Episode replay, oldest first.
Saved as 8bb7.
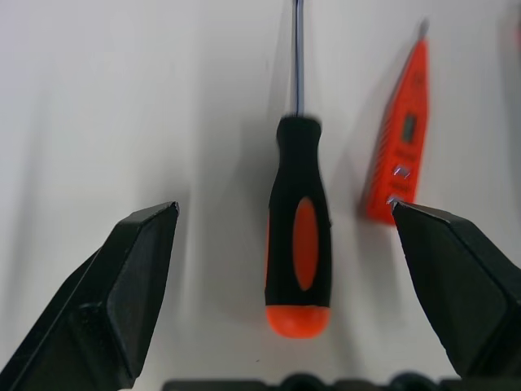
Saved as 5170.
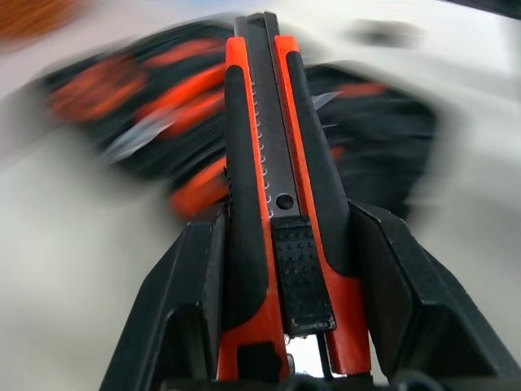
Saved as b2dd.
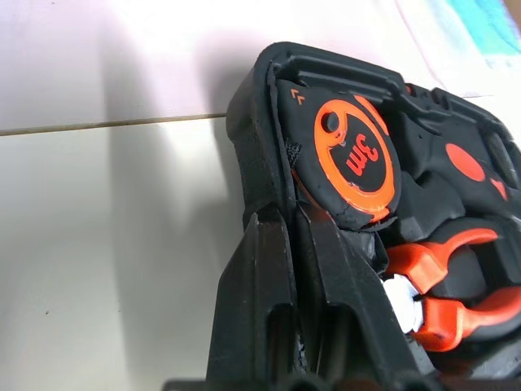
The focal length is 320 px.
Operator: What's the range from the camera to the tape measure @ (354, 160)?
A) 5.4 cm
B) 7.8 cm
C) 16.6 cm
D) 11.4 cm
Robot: D)
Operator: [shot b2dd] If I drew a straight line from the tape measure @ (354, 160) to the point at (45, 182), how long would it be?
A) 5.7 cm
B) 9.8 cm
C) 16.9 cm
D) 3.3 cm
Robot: B)
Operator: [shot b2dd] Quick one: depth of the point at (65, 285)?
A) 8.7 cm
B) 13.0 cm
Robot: A)
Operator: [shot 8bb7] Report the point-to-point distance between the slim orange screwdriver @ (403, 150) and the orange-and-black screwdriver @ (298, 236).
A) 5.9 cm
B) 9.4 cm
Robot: A)
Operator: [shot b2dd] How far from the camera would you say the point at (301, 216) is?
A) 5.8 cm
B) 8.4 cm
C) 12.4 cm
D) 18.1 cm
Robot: B)
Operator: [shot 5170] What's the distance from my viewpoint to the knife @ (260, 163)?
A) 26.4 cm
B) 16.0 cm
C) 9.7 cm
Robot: C)
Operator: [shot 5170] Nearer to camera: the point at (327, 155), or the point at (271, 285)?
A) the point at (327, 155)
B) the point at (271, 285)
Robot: B)
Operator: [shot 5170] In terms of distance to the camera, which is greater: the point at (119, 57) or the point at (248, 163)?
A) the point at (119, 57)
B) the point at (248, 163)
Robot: A)
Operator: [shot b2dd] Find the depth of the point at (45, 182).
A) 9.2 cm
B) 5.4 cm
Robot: A)
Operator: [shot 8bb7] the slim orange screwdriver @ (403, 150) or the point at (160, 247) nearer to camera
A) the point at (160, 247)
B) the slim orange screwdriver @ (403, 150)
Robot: A)
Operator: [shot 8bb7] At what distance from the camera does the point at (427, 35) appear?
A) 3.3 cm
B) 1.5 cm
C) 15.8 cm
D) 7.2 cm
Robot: C)
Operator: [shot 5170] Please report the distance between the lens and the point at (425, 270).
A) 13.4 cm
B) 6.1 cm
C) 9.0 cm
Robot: B)
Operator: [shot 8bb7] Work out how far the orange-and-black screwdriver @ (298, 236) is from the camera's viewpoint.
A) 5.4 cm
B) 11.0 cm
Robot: B)
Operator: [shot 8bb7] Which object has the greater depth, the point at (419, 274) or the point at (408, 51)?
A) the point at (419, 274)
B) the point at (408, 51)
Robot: B)
